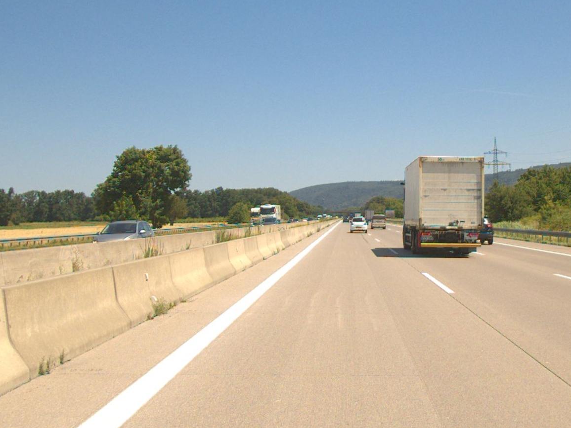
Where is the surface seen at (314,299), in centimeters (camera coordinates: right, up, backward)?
(54, -153, -1499)

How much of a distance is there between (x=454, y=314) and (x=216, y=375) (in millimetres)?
5788

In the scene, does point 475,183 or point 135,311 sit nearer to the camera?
point 135,311

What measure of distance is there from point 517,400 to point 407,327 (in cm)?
455

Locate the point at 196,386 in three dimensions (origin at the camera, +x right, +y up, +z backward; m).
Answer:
(-0.80, -1.49, -7.35)

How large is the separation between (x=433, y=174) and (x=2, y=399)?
24.3 meters

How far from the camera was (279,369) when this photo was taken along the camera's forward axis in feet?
26.7

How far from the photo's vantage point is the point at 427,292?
16226mm

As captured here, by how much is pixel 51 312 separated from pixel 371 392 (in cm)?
368

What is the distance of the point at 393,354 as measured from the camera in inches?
351

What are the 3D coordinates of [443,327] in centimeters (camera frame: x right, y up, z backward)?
(222, -153, -1107)

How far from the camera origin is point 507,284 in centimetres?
1833

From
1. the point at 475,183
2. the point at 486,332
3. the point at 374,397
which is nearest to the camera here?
the point at 374,397

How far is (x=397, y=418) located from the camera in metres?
6.05

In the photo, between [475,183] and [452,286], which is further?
[475,183]

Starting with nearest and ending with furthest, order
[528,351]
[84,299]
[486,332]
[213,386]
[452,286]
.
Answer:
[213,386], [528,351], [84,299], [486,332], [452,286]

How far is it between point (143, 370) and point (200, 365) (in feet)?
1.95

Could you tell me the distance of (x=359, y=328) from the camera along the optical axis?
11.0 metres

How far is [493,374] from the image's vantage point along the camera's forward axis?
305 inches

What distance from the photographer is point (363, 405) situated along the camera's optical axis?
259 inches

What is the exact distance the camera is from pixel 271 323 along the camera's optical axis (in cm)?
1163

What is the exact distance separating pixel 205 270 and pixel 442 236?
14484 millimetres

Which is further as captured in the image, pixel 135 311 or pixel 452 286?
pixel 452 286
